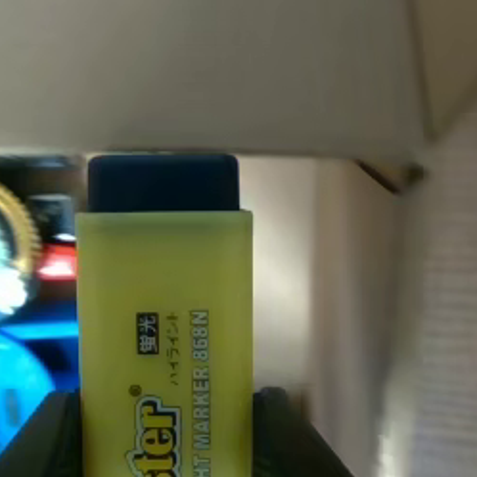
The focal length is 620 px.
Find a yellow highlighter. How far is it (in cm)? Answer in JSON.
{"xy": [163, 228], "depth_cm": 8.1}
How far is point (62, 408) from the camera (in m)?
0.085
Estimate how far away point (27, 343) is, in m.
0.187
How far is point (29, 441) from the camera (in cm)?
7.6
